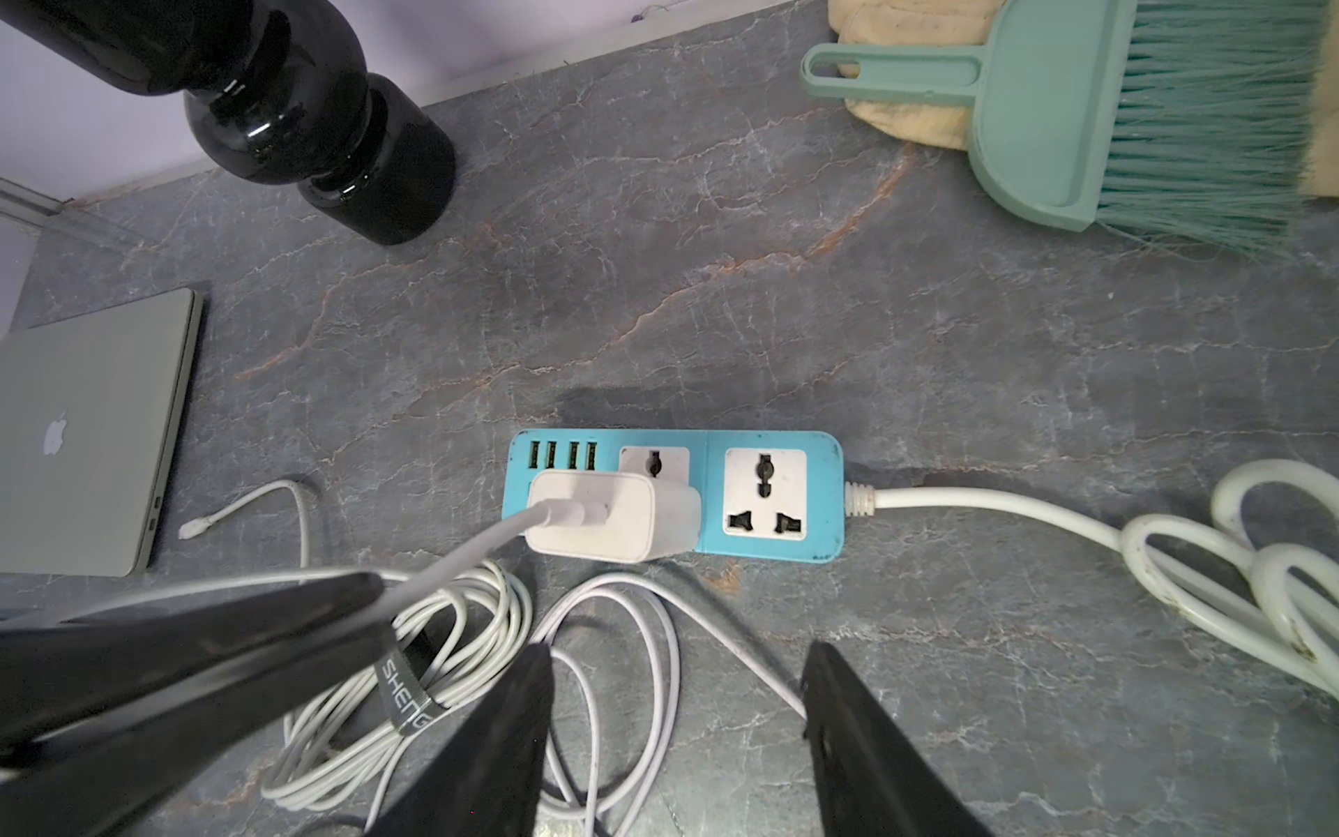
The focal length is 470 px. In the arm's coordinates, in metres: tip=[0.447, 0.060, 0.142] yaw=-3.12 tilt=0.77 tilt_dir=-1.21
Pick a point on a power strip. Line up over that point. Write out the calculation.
Power strip: at (708, 500)
Going straight down, the gripper lands at: (759, 602)
Error right in the image ≈ -0.016 m
Error up in the image ≈ 0.041 m
Image right, in the arm's axes = (cos(yaw), sin(yaw)) = (cos(-3.12), sin(-3.12)) = (-1.000, -0.022)
Image up, in the arm's axes = (-sin(yaw), cos(yaw)) = (0.022, -1.000)
Move = error right × image right + error up × image up = -0.016 × (-1.000, -0.022) + 0.041 × (0.022, -1.000) = (0.017, -0.041) m
New position = tip + move = (0.447, 0.060) + (0.017, -0.041) = (0.464, 0.019) m
Distance to move = √(0.017² + (-0.041)²) = 0.044 m
Lined up to begin with (within 0.02 m)? 0.044 ≥ 0.02, so no
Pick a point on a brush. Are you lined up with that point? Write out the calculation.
Brush: at (1050, 108)
Going straight down, the gripper lands at: (759, 602)
Error right in the image ≈ 0.134 m
Error up in the image ≈ 0.192 m
Image right, in the arm's axes = (cos(yaw), sin(yaw)) = (cos(-3.12), sin(-3.12)) = (-1.000, -0.022)
Image up, in the arm's axes = (-sin(yaw), cos(yaw)) = (0.022, -1.000)
Move = error right × image right + error up × image up = 0.134 × (-1.000, -0.022) + 0.192 × (0.022, -1.000) = (-0.130, -0.195) m
New position = tip + move = (0.447, 0.060) + (-0.130, -0.195) = (0.317, -0.135) m
Distance to move = √((-0.130)² + (-0.195)²) = 0.234 m
Lined up (within 0.02 m)? 0.234 ≥ 0.02, so no
